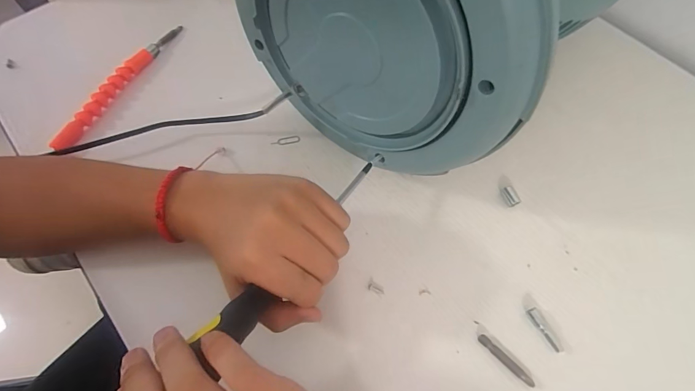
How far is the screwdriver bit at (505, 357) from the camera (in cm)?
30.4
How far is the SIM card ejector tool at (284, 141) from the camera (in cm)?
40.0
